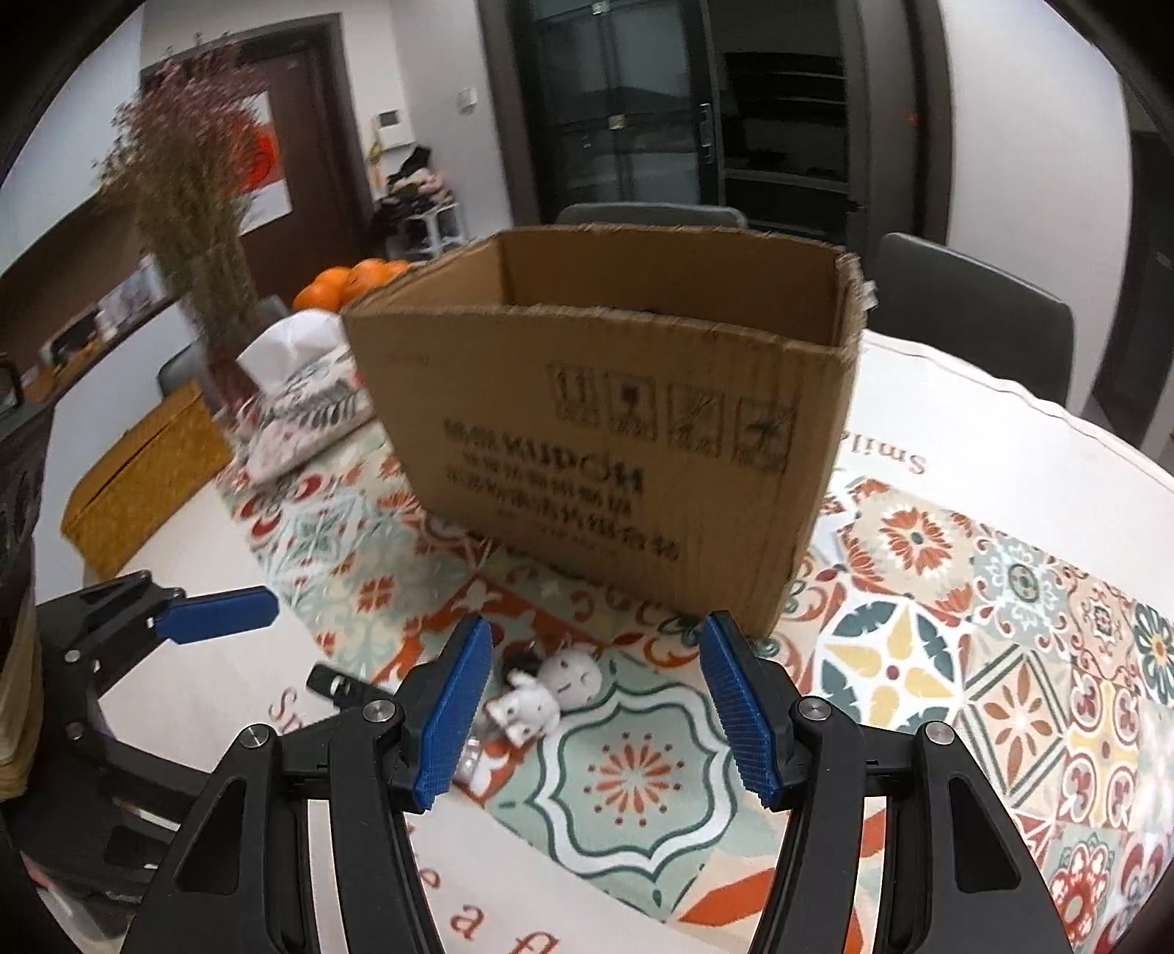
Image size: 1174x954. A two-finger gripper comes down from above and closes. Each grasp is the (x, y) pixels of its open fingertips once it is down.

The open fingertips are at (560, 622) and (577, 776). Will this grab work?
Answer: No

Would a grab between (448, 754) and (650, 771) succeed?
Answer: No

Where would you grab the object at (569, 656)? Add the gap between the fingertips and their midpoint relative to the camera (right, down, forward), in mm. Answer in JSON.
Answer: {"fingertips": [[520, 658], [576, 740]], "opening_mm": 50, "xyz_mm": [-21, 86, 188]}

